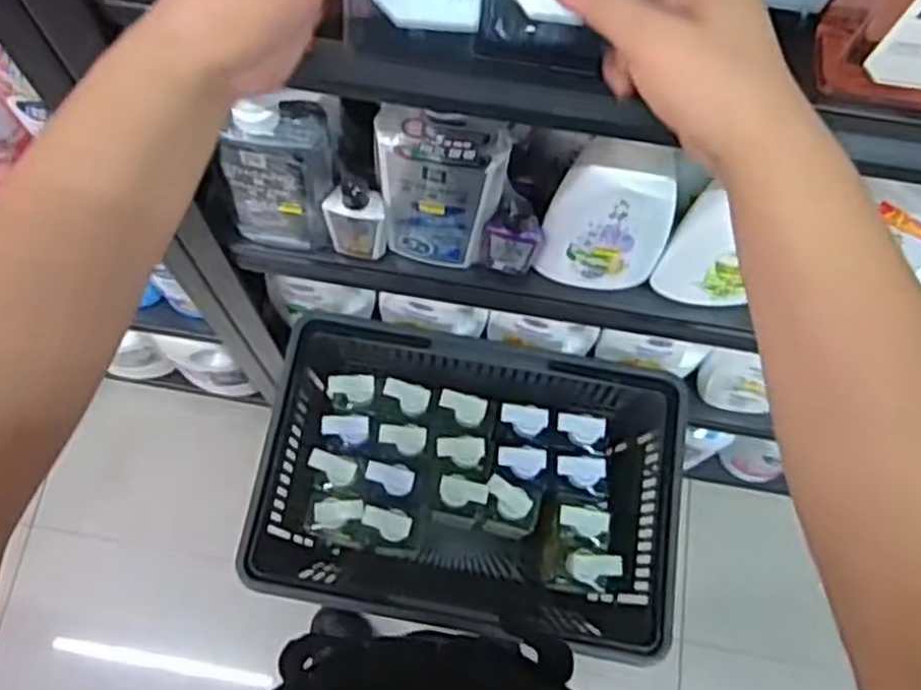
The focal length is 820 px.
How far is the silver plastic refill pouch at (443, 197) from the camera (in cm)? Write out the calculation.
Endpoints: (442, 113), (442, 267)
True size ≈ 12.8 cm
Size in the image = 267 − 113 = 154 px
Distance = focal length × true size / size in the image = 820 × 12.8 / 154 = 68.2 cm
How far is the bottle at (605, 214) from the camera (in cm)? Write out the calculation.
Endpoints: (603, 137), (603, 291)
True size ≈ 12.9 cm
Size in the image = 291 − 137 = 154 px
Distance = focal length × true size / size in the image = 820 × 12.9 / 154 = 68.7 cm
